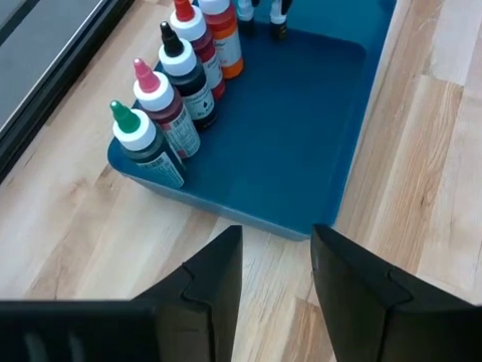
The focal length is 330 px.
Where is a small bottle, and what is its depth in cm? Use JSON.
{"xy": [148, 149], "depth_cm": 23.9}
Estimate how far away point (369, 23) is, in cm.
33.2
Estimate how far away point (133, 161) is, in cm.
24.4
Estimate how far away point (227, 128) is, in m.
0.336
